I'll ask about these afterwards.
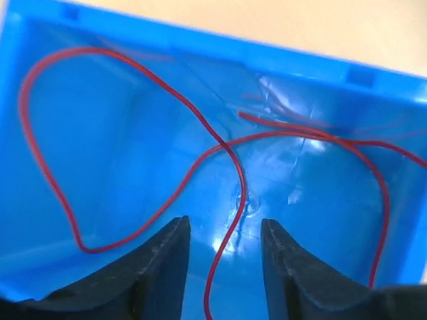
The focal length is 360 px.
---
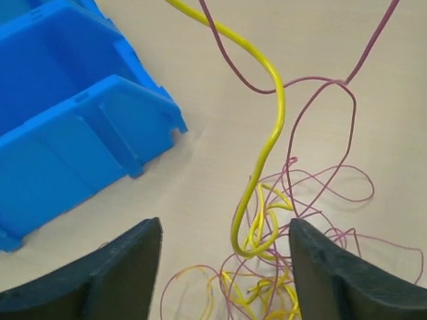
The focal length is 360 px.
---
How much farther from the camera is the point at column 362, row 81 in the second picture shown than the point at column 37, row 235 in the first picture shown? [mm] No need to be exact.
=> 158
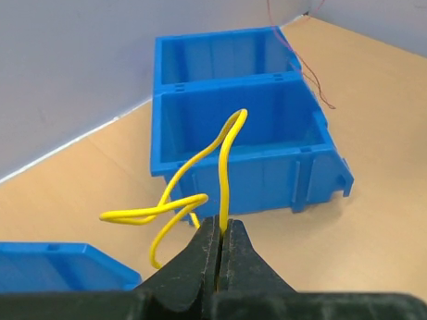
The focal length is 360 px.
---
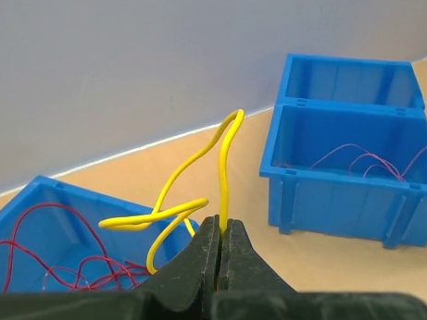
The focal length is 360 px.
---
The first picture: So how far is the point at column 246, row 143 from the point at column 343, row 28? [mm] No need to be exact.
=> 104
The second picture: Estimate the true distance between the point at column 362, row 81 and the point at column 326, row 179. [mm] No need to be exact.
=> 128
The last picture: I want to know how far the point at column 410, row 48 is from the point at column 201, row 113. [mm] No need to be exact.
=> 502
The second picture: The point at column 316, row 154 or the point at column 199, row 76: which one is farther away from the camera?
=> point at column 199, row 76
